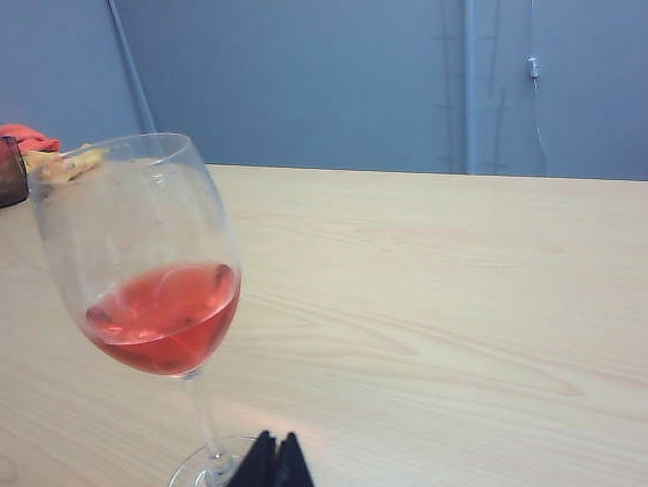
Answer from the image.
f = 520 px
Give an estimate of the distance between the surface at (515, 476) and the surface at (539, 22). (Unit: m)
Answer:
The direct distance between the surface at (515, 476) and the surface at (539, 22) works out to 1.66 metres.
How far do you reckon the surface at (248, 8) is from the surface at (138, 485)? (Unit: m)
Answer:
The actual distance between the surface at (248, 8) and the surface at (138, 485) is close to 2.06 metres.
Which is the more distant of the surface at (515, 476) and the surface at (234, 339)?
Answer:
Ranking the surface at (515, 476) and the surface at (234, 339) by depth, the farther comes out as the surface at (234, 339).
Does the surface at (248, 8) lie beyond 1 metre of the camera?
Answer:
Yes
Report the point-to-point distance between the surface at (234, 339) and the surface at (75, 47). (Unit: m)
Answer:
The straight-line distance between the surface at (234, 339) and the surface at (75, 47) is 2.17 metres.
